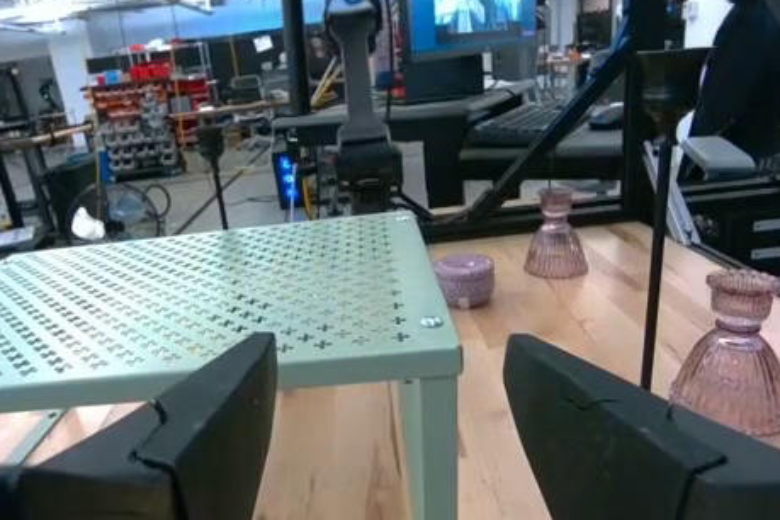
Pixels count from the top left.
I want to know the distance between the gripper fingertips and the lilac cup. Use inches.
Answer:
16.7 inches
